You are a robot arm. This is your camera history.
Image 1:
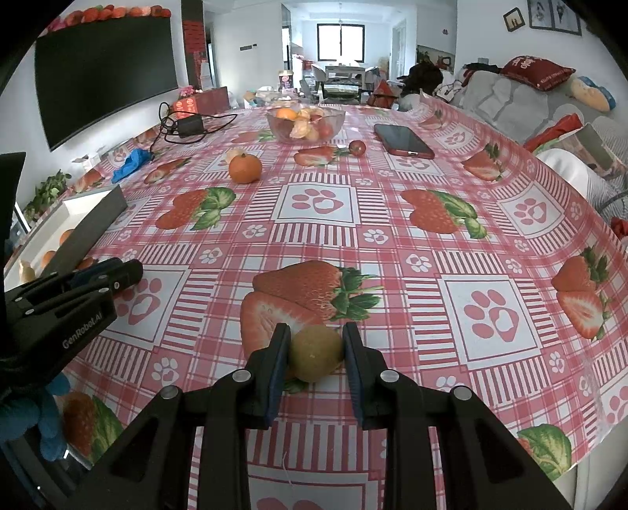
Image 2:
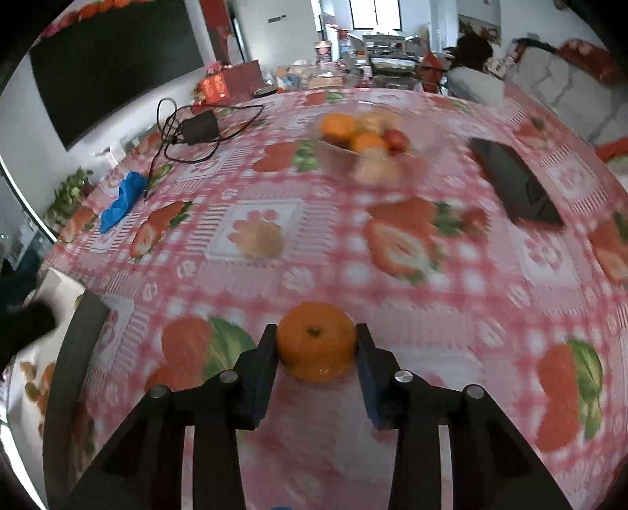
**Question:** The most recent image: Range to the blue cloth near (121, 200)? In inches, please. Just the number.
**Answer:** 10.5

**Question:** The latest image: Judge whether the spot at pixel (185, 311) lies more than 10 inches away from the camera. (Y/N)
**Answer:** N

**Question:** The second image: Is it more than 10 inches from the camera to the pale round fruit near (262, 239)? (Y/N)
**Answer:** N

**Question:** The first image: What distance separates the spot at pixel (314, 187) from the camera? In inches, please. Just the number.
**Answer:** 9.3

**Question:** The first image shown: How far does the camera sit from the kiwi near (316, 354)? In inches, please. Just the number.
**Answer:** 4.0

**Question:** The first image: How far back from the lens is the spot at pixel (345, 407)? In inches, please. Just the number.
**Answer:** 4.0

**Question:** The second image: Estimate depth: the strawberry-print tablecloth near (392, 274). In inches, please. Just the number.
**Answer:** 5.8

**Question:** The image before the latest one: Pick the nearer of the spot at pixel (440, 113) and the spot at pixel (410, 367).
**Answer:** spot at pixel (410, 367)

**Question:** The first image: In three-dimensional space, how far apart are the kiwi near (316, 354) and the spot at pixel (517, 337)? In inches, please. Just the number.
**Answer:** 5.4

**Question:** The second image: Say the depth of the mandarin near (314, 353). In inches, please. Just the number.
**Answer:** 3.7

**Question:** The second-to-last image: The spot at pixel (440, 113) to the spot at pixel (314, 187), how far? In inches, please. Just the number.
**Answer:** 17.4

